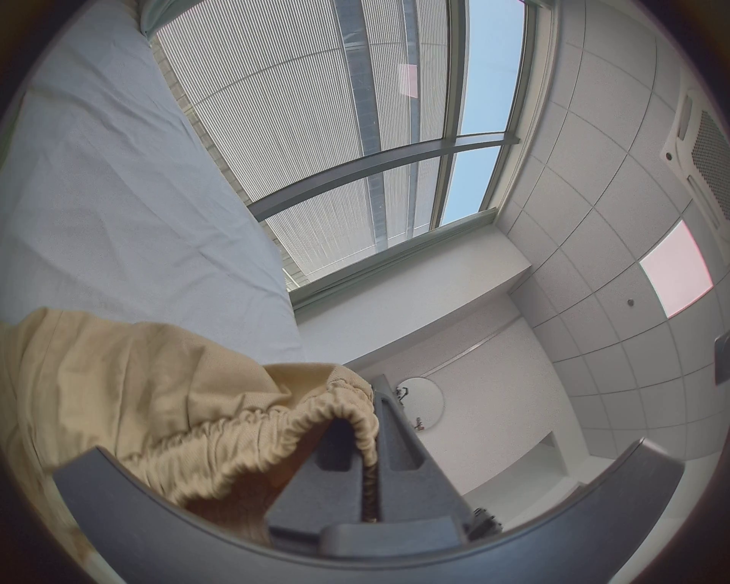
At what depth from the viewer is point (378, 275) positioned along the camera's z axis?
2.17m

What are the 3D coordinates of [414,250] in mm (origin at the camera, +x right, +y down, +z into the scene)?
(555, -476, 2135)

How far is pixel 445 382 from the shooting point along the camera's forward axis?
228.7cm

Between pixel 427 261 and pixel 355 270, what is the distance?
0.85 metres

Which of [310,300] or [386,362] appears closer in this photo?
[310,300]

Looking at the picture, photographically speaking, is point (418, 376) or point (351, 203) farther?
point (418, 376)

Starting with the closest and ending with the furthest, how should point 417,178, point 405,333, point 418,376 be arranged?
point 417,178 < point 405,333 < point 418,376

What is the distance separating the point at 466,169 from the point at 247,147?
1958 mm

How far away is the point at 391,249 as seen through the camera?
2036mm

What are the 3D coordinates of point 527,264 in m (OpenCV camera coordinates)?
(2.085, -0.367, 2.066)

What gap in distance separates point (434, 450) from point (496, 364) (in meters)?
1.39

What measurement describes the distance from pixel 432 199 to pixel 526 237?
132.8 centimetres

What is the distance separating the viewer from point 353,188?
1384 mm

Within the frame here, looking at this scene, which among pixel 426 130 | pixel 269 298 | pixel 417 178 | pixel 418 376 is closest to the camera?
pixel 269 298

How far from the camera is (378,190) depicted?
149.8 centimetres

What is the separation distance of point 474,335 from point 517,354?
0.72 m

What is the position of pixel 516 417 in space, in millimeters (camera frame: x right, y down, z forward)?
(2011, 1645, 1911)

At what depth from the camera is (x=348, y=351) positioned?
1.87 metres

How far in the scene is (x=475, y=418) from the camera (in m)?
2.02

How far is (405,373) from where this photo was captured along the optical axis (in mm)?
2390

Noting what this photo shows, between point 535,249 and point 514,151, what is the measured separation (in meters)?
1.17

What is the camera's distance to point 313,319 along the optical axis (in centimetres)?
203.2

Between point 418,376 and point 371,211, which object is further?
point 418,376
